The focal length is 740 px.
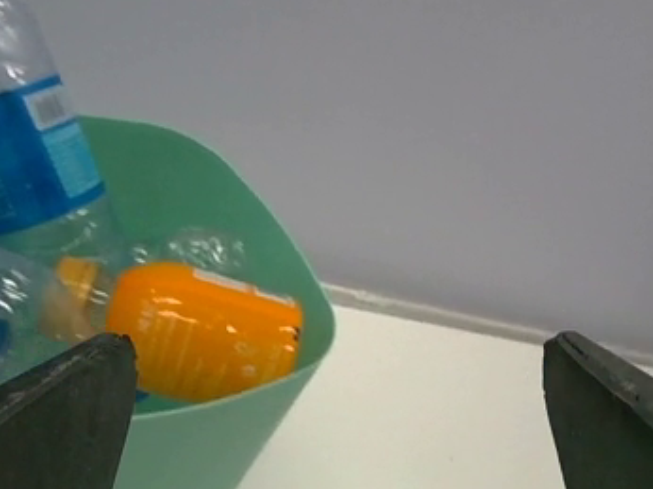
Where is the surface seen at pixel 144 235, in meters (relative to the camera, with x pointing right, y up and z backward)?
(-0.108, 0.005, -0.447)

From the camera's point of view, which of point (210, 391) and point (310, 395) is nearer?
point (210, 391)

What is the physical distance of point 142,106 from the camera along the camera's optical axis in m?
0.68

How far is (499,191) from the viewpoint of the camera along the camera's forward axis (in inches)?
31.16

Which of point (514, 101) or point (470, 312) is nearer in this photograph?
point (514, 101)

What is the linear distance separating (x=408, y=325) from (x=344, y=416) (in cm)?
18.3

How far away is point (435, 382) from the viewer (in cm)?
77.8

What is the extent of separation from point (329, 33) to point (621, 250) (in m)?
0.46

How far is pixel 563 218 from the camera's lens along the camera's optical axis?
0.83m

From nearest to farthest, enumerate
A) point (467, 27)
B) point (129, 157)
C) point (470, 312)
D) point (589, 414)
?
1. point (589, 414)
2. point (129, 157)
3. point (467, 27)
4. point (470, 312)

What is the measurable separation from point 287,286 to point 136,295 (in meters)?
0.09

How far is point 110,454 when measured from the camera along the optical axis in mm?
138

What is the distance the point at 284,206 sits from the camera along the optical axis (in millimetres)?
771

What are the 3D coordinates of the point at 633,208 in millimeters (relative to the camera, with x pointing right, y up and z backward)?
(352, 41, -829)

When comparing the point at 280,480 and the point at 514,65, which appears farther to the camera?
the point at 514,65

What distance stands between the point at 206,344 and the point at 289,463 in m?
0.32

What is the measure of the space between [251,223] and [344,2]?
0.30 metres

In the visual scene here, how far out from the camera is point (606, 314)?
3.079 ft

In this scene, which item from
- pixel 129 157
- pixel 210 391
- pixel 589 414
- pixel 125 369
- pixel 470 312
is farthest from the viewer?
pixel 470 312

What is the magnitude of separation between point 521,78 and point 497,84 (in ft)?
0.08

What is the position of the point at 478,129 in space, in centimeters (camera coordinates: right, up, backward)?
(15.3, 11.5, -73.7)

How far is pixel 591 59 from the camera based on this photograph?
701mm

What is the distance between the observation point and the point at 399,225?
0.80 meters
